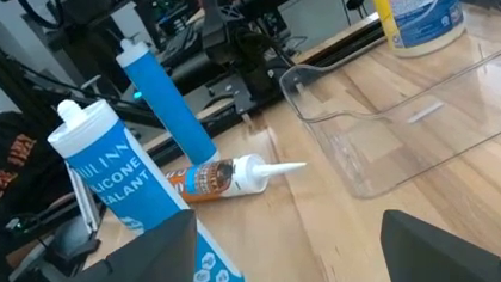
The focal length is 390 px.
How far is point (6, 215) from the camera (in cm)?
80.0
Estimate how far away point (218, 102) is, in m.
0.86
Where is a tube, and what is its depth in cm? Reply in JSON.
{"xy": [104, 153], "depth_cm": 26.6}
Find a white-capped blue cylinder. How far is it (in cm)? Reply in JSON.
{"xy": [146, 73], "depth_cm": 55.8}
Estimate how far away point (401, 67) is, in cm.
57.1
